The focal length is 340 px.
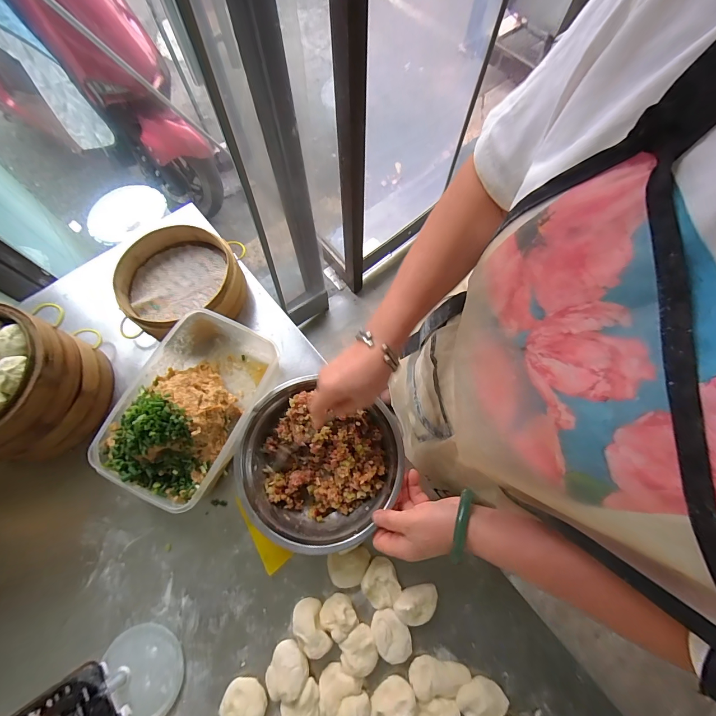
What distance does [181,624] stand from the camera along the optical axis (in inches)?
15.59

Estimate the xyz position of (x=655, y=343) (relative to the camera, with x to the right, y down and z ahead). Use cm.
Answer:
(14.4, -0.7, 16.4)

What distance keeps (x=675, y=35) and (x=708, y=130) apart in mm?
55

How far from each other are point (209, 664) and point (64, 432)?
33.7cm

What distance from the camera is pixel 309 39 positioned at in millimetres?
2163

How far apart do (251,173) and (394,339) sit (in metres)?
1.531

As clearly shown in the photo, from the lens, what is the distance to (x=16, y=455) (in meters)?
0.405

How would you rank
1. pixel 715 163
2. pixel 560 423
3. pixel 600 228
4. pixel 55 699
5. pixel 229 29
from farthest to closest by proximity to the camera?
pixel 229 29 → pixel 55 699 → pixel 560 423 → pixel 600 228 → pixel 715 163

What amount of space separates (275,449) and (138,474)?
15.6 centimetres

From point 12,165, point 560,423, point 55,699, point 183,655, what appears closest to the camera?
point 560,423

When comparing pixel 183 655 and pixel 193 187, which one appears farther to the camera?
pixel 193 187

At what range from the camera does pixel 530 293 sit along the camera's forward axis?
222 millimetres

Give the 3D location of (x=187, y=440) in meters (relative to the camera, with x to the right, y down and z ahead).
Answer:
(-0.203, 0.098, 0.397)

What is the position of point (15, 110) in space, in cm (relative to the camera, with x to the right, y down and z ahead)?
(-152.4, -110.0, 148.3)

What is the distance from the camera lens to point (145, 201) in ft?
4.204

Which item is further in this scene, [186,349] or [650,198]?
[186,349]

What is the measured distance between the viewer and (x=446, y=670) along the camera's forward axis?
1.218 feet

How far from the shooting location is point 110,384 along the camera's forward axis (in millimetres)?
478

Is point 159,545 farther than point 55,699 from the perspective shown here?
Yes

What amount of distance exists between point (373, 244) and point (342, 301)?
362 mm

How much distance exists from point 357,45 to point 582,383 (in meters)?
0.790

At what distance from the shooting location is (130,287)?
51.6 centimetres

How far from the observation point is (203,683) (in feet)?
1.240
